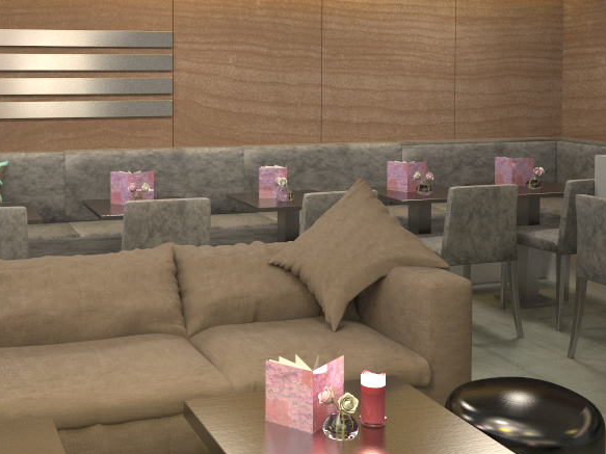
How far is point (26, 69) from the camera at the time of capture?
4.98 meters

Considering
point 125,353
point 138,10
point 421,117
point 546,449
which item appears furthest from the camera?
point 421,117

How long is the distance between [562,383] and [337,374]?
1.90 meters

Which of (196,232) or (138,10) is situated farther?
(138,10)

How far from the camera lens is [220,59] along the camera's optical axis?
5.44 m

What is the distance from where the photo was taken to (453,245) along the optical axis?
4.51 m

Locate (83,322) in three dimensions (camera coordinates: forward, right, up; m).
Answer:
(3.14, -0.74, -0.32)

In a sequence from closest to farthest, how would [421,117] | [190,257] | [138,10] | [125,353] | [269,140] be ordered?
[125,353]
[190,257]
[138,10]
[269,140]
[421,117]

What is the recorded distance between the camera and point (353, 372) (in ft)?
9.99

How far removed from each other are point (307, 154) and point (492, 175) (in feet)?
4.33

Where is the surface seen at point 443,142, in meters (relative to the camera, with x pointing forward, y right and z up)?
(5.96, 0.90, 0.54)

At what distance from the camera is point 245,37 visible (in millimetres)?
5477

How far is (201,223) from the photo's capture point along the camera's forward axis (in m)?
3.99

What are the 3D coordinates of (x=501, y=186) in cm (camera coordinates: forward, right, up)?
(453, 95, 20)

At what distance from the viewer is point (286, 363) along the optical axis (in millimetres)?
2479

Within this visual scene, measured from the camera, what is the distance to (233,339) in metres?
3.20

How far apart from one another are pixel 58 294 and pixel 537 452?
158 cm

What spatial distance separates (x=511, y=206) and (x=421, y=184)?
54cm

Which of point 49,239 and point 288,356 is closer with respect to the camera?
point 288,356

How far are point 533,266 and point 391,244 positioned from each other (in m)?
2.23

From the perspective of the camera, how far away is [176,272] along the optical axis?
3382 mm

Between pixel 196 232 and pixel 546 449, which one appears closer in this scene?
pixel 546 449

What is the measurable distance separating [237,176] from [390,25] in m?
1.44
